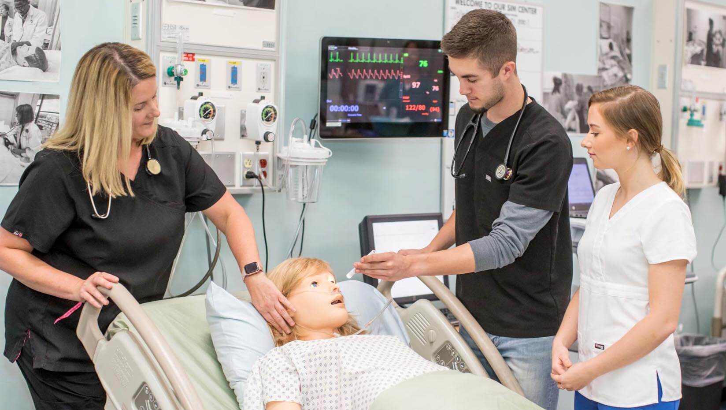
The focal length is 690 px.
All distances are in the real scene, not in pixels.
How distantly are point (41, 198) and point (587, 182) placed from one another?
2.71 metres

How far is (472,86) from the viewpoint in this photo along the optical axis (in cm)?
180

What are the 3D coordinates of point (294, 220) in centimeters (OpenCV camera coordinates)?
(-30, 7, 294)

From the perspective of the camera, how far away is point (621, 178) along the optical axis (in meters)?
1.69

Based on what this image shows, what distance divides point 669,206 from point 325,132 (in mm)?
1479

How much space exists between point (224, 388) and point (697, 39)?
11.6ft

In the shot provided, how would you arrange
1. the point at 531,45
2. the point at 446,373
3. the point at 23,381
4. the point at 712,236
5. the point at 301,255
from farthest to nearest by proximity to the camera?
the point at 712,236 → the point at 531,45 → the point at 301,255 → the point at 23,381 → the point at 446,373

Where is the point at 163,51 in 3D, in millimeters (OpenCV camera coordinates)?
(-706, -543, 2424)

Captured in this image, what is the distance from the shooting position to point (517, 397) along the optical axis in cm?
157

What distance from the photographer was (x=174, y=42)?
2436mm

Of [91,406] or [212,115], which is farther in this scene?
[212,115]

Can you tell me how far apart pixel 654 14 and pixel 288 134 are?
2.40 m

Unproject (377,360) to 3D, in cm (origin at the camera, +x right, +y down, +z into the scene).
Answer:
(4, 40, 177)

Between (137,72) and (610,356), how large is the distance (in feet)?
4.52

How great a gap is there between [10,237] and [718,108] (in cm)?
399

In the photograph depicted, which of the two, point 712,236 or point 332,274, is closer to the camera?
point 332,274

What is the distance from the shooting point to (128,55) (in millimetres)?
1805

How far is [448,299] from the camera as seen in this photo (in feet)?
6.35

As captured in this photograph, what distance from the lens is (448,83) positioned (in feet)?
9.59

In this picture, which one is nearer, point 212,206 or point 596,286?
point 596,286

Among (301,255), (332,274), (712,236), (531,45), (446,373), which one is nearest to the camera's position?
(446,373)

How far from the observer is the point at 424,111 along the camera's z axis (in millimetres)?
2906

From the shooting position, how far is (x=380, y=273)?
5.60 ft
